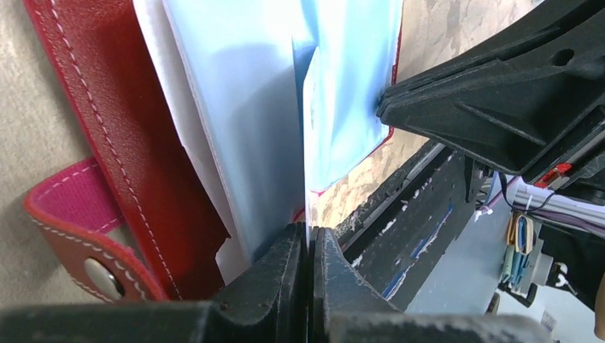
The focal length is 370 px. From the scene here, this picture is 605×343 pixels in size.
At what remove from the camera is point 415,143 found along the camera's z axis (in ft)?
0.875

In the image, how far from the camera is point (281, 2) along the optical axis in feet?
0.389

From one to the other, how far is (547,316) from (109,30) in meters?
3.206

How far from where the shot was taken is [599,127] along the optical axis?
0.149 m

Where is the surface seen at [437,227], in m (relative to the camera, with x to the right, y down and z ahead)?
(0.131, 0.054, 0.344)

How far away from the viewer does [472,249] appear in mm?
503

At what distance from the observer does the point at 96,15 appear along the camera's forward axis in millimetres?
87

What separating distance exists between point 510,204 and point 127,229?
741 millimetres

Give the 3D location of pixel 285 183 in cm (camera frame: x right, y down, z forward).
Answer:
(-0.6, 0.4, 13.4)

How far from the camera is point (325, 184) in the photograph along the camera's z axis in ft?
0.576

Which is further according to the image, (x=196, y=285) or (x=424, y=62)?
(x=424, y=62)

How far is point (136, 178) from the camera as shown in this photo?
104 millimetres

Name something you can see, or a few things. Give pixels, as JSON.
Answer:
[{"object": "clear sleeves", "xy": [351, 76]}]

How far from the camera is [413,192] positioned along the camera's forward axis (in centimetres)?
28.7

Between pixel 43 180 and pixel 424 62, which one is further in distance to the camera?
pixel 424 62

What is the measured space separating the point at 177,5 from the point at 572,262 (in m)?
1.534

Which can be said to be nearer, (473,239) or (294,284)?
(294,284)

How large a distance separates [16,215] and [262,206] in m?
0.064
